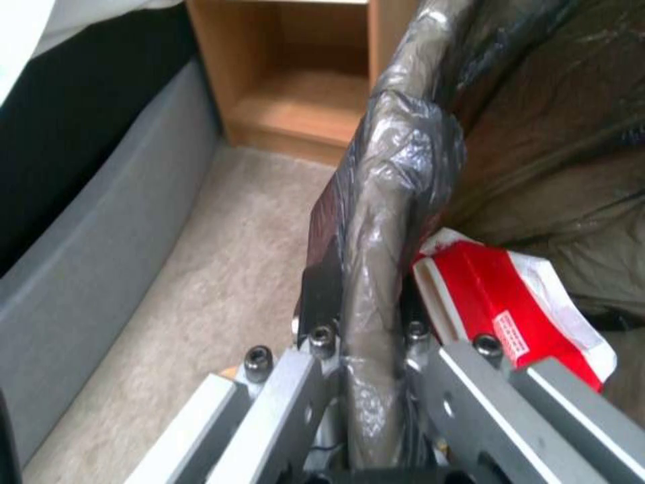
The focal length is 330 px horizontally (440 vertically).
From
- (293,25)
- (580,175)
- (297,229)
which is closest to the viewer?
(580,175)

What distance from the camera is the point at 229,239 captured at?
622mm

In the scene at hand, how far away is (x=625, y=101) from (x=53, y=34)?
0.50 meters

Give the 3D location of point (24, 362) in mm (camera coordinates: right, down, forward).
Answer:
(-381, 114, 416)

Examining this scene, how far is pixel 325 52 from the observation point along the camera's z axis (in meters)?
0.79

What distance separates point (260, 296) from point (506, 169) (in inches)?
16.41

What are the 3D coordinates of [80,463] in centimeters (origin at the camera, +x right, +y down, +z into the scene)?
(-33.1, 22.6, 44.5)

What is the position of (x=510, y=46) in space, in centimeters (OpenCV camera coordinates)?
(9.1, -7.2, 15.8)

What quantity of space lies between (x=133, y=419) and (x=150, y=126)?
34.3 cm

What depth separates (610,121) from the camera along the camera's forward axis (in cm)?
18.5

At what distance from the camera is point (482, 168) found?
21.8 cm

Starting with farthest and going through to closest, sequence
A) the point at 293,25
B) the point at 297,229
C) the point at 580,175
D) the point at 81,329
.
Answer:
1. the point at 293,25
2. the point at 297,229
3. the point at 81,329
4. the point at 580,175

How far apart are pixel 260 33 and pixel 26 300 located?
0.56 meters

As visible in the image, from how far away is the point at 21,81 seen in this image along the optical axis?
1.154 ft

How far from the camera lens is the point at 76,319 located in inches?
18.41

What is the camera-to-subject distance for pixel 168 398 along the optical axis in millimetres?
481

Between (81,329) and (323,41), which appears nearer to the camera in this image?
(81,329)

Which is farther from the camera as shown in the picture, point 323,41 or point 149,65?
point 323,41

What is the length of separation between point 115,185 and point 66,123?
3.62 inches

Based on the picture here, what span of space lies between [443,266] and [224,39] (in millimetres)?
596

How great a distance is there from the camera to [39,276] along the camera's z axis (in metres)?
0.41

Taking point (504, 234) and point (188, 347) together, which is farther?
point (188, 347)

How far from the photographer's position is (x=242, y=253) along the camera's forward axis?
0.60m
